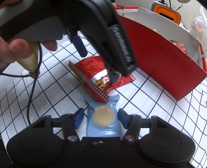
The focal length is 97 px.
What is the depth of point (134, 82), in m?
0.20
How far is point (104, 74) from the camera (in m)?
0.17
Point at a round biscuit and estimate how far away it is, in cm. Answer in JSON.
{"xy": [103, 118], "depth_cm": 12.7}
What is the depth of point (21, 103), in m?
0.16
